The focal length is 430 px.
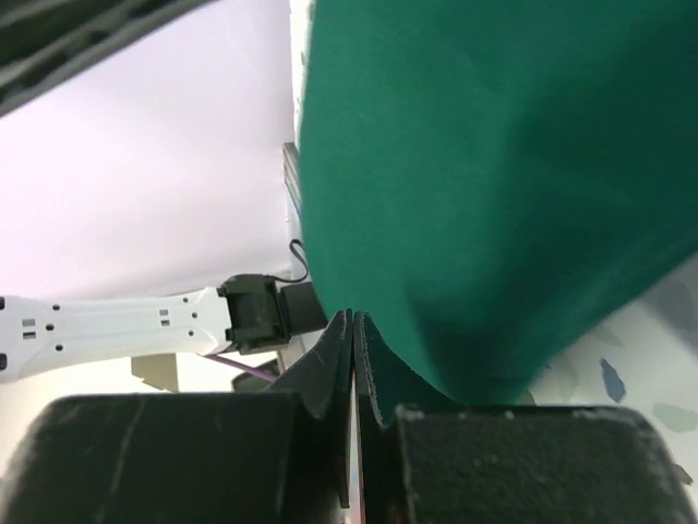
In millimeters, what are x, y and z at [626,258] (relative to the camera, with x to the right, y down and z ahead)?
(75, -3, 119)

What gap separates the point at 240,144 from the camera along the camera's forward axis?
660 millimetres

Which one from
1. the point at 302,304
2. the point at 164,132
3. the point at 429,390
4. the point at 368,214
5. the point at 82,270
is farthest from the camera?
the point at 82,270

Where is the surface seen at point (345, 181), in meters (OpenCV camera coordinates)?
(-0.006, -0.040, 0.196)

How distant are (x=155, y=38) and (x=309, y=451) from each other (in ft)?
2.016

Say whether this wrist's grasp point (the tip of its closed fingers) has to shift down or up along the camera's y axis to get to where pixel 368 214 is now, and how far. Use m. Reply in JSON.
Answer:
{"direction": "up", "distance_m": 0.042}

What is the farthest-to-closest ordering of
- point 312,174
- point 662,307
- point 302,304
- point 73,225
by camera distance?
1. point 73,225
2. point 302,304
3. point 312,174
4. point 662,307

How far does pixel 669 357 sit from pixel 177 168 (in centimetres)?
66.6

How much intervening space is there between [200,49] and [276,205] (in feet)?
0.932

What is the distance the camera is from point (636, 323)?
0.143m

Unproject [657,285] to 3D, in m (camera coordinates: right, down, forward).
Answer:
(0.094, 0.005, 0.133)

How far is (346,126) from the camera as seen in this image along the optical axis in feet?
0.595

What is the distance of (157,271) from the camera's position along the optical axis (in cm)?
77.8

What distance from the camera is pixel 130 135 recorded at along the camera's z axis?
1.953 feet

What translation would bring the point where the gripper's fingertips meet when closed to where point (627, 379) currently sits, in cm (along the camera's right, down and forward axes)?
(9.7, 2.1, 0.1)

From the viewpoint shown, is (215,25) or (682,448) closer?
(682,448)

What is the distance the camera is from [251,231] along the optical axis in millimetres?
788

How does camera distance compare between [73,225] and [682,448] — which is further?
[73,225]

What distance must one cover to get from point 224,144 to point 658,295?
0.629 m

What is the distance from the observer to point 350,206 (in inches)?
7.81

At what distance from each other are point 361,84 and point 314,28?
0.035 meters

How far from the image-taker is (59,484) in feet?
0.096

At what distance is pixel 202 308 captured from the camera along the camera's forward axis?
44.3 cm

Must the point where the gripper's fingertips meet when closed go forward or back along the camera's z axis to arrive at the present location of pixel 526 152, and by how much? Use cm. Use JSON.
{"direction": "back", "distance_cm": 3.1}

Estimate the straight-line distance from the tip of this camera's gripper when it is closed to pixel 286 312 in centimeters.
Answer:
35.8

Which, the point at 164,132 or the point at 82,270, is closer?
the point at 164,132

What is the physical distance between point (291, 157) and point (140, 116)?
218 millimetres
